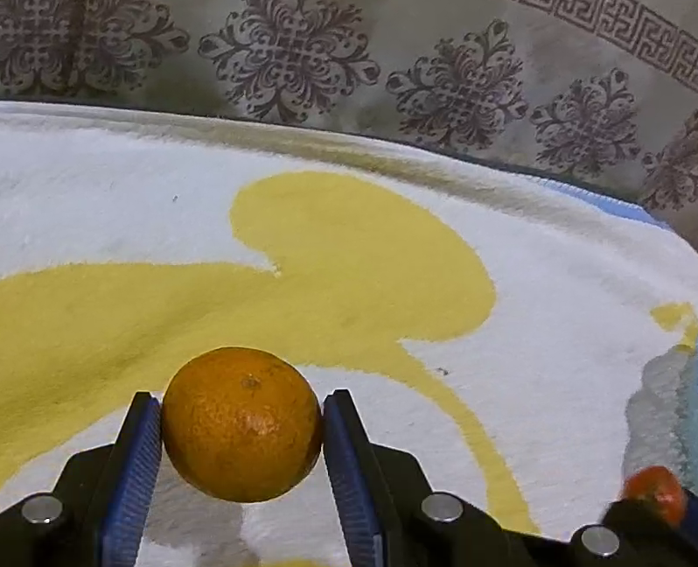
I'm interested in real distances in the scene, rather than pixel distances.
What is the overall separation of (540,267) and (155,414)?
0.945 ft

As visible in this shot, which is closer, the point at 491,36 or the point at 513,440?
the point at 513,440

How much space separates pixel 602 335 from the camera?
309 millimetres

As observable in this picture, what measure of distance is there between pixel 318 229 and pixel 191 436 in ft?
0.64

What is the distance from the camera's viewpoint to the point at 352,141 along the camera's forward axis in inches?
13.82

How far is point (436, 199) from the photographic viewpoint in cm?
36.5

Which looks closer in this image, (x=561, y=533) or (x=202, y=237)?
(x=561, y=533)

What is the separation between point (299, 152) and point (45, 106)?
16.6 cm

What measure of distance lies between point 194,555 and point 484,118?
0.42 m

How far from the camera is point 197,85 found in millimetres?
367

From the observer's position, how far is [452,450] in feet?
0.71

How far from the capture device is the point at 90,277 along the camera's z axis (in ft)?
0.68

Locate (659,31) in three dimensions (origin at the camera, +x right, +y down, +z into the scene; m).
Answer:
(0.308, -0.228, 0.411)

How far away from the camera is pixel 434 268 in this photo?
307mm

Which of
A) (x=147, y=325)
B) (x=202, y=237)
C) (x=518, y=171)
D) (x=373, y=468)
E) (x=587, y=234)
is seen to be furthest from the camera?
(x=518, y=171)

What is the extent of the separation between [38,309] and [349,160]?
22.9 cm

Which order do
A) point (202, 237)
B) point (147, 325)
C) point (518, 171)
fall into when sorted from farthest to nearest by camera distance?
point (518, 171) > point (202, 237) > point (147, 325)

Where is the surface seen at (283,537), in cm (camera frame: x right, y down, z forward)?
(-1.9, 8.7, 16.9)

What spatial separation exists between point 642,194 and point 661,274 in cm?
22.0

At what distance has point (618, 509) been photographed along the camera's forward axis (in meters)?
0.14

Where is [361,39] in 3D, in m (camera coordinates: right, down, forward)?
(0.016, -0.185, 0.385)

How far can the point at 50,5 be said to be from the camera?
297 mm

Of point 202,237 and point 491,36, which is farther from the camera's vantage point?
point 491,36
